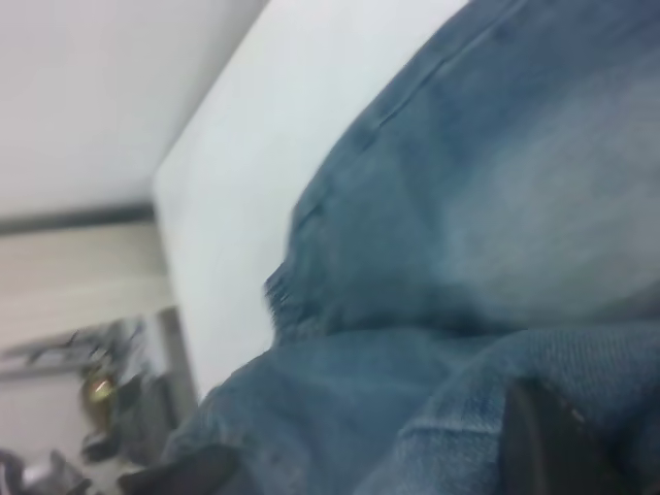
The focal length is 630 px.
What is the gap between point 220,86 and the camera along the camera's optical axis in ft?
2.09

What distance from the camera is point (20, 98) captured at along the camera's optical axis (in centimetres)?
59.5

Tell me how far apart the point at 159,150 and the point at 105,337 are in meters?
1.56

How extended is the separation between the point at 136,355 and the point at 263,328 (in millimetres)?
1345

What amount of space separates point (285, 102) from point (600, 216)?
1.019ft

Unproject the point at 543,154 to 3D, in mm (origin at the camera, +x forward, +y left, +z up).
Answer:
(293, -102, 46)

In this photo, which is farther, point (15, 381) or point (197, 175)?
point (15, 381)

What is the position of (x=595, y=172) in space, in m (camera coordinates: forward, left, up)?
(0.272, -0.117, 0.035)

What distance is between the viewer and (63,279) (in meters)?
0.86

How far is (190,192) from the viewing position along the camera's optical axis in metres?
0.78

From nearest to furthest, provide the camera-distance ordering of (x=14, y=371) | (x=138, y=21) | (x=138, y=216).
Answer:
(x=138, y=21) < (x=138, y=216) < (x=14, y=371)

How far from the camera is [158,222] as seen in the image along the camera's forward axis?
3.085ft

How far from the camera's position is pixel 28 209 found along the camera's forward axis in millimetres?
849

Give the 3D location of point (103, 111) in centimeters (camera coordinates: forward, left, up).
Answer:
(66.5, 23.2, 14.9)

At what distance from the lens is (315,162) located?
1.621ft

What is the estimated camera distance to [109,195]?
2.933ft

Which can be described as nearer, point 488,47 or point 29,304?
point 488,47

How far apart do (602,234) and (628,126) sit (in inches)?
1.83

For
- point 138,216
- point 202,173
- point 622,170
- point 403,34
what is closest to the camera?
point 622,170

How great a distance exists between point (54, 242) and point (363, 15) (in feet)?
2.03

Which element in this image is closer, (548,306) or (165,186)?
(548,306)

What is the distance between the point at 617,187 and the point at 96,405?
2226 mm

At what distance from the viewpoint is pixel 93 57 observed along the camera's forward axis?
568 mm
